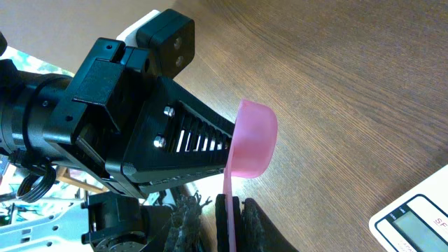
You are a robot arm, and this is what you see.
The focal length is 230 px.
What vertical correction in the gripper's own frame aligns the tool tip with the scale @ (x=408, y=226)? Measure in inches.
down: 4.1 in

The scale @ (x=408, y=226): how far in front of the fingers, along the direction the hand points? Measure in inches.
3.3 in

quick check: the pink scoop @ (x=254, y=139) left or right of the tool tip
right

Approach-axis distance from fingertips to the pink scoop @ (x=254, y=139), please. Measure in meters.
0.040 m

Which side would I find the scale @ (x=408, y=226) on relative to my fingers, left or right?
right

